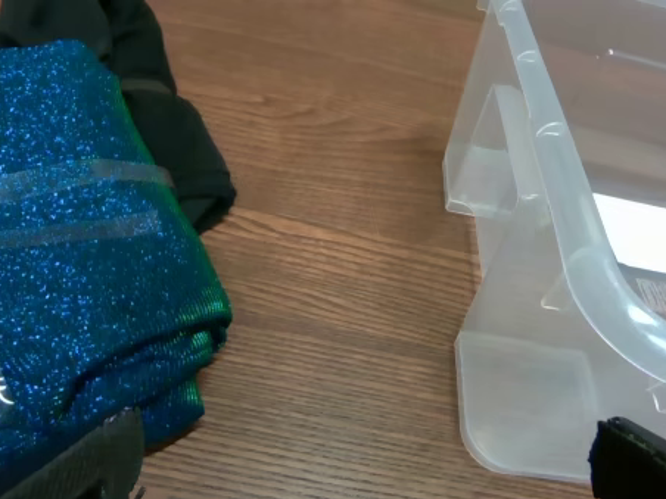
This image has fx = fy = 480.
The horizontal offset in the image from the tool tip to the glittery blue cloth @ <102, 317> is 9.8 cm to the left.
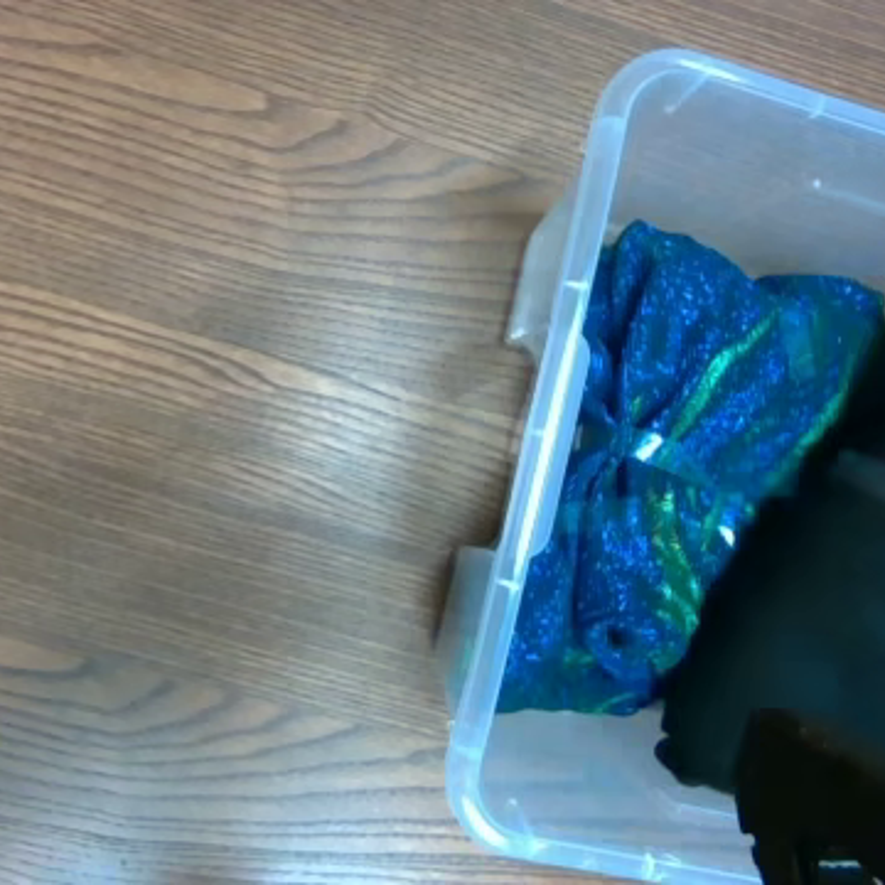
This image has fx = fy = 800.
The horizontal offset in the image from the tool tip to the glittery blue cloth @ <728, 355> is 15.1 cm to the right.
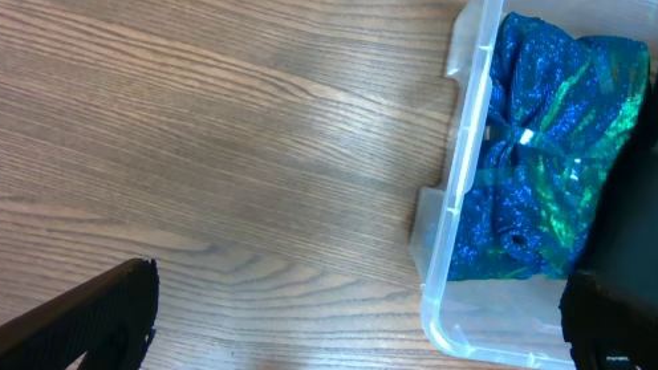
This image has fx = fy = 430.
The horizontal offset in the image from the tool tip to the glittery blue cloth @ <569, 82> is 15.9 cm to the right.
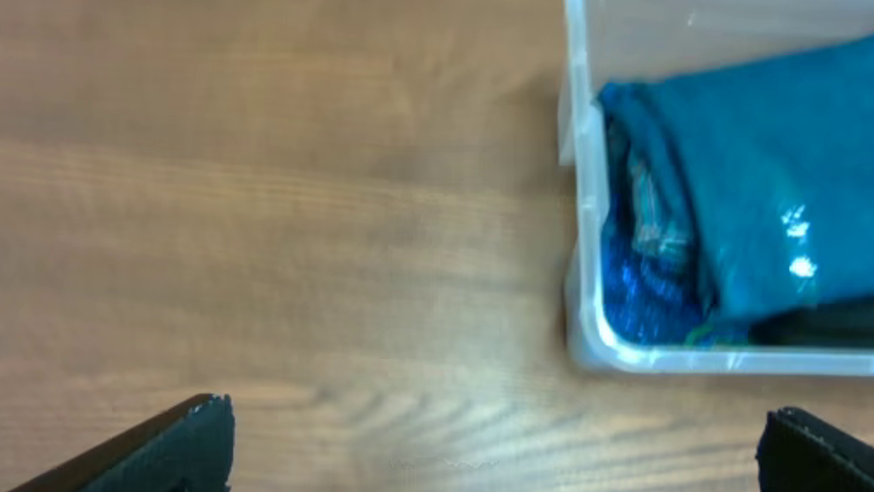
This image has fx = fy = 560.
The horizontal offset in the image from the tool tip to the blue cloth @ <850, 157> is 21.3 cm to the right.
